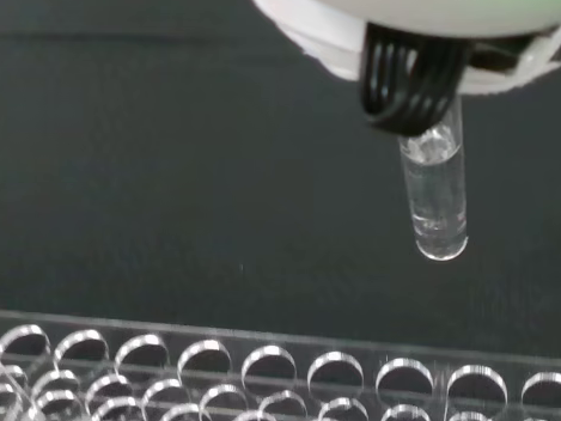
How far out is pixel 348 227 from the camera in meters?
0.39

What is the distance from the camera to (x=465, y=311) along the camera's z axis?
344 mm

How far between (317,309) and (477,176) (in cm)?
12.2

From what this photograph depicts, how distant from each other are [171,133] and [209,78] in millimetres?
55

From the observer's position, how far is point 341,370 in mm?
275

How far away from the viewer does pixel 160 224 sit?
0.41 meters

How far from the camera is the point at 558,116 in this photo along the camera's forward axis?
16.68 inches

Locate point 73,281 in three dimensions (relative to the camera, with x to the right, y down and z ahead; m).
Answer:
(-0.107, 0.037, 0.387)

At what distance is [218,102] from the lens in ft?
1.54

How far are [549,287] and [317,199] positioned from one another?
13.0 cm

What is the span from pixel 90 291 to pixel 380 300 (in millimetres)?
149

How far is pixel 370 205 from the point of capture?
396mm

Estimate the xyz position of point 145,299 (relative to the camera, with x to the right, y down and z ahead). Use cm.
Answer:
(-6.8, 4.5, 37.3)

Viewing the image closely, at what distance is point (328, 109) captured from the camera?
1.484 feet

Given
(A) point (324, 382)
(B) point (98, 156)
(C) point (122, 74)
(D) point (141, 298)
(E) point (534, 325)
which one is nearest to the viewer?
(A) point (324, 382)

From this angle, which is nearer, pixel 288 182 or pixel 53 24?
pixel 288 182

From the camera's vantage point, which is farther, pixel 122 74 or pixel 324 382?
pixel 122 74

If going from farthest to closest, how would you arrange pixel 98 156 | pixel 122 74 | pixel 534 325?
pixel 122 74 → pixel 98 156 → pixel 534 325

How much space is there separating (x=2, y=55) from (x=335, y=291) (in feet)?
1.04

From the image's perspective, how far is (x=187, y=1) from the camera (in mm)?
551

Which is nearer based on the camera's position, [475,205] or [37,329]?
[37,329]

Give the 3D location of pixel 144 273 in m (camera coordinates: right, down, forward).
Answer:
(-0.071, 0.033, 0.385)
